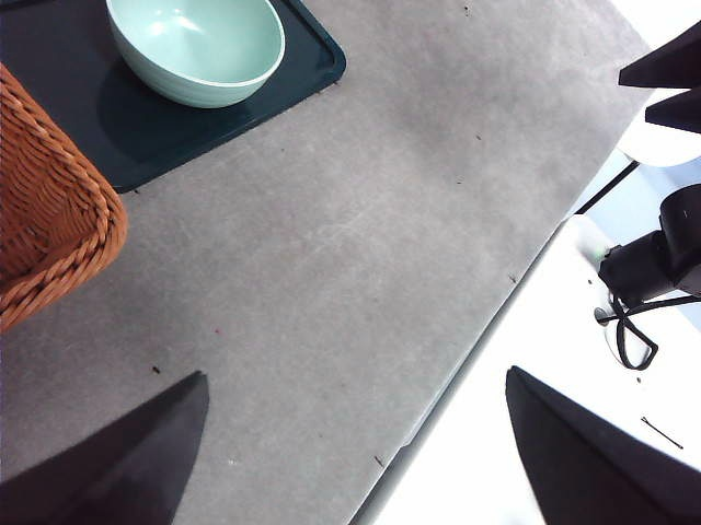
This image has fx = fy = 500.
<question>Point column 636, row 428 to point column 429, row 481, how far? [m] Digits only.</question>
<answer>0.237</answer>
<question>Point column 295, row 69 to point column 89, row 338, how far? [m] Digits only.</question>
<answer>0.287</answer>
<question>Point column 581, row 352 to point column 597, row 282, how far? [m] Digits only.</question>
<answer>0.091</answer>
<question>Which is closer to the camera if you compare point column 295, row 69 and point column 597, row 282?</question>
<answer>point column 295, row 69</answer>
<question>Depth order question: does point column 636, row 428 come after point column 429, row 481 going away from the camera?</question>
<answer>yes</answer>
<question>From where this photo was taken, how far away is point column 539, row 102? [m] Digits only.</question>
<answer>0.612</answer>
